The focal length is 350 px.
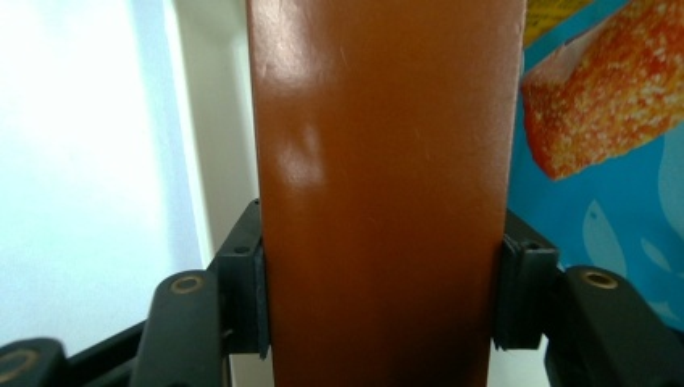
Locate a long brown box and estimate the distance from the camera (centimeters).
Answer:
(379,162), 6.9 centimeters

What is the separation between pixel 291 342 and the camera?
0.241 feet

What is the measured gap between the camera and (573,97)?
0.393ft

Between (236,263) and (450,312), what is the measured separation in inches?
1.76

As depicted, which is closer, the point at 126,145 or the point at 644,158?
the point at 644,158

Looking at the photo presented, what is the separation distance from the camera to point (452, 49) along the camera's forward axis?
2.58 inches

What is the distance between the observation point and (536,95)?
139 mm

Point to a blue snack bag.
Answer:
[621,186]

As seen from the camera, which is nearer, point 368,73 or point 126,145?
point 368,73

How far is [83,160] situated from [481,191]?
14.8 cm

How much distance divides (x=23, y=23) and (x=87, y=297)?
0.11m

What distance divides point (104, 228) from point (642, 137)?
186 mm

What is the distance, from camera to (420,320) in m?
0.07

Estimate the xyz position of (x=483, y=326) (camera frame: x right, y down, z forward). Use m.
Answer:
(0.030, 0.028, 0.073)

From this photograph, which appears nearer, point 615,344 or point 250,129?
point 615,344

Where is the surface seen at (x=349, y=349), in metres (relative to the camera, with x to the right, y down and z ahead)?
(0.002, 0.033, 0.073)

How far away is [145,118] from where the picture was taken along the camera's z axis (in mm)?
144

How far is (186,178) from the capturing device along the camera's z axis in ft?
0.48

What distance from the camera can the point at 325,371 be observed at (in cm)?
7.4
